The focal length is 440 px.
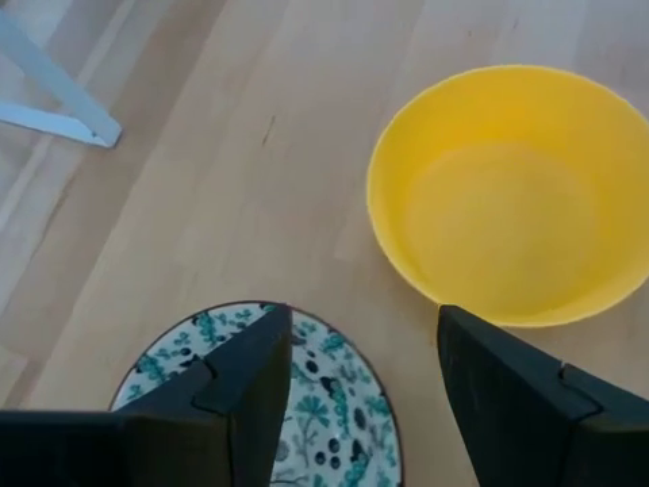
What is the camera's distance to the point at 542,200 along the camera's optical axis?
0.225 metres

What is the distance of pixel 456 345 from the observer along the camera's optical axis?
8.9cm

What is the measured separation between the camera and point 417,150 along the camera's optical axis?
22.7cm

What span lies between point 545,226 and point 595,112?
56 mm

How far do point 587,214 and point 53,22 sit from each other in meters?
0.404

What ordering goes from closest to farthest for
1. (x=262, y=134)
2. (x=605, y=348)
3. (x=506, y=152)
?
(x=605, y=348), (x=506, y=152), (x=262, y=134)

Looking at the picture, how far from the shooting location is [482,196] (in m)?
0.232

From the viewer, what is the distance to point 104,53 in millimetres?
316

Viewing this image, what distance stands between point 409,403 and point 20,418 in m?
0.190

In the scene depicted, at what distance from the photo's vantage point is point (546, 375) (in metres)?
0.067

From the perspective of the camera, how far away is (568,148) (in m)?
0.213

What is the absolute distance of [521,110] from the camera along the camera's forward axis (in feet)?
0.700

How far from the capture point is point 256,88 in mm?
284

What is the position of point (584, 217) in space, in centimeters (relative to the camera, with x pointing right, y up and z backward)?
(12.7, 1.3, -21.6)

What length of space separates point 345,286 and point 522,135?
118 mm

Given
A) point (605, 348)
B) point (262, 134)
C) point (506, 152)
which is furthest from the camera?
point (262, 134)

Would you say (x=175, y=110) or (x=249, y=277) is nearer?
(x=249, y=277)

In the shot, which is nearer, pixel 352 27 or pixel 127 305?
pixel 127 305

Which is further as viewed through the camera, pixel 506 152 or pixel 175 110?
pixel 175 110

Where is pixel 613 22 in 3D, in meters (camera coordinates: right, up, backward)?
(0.171, 0.131, -0.263)

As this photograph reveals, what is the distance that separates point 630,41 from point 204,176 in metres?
0.261

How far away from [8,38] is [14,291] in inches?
5.48

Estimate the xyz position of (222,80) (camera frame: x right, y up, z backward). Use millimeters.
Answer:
(-68, 109, -291)
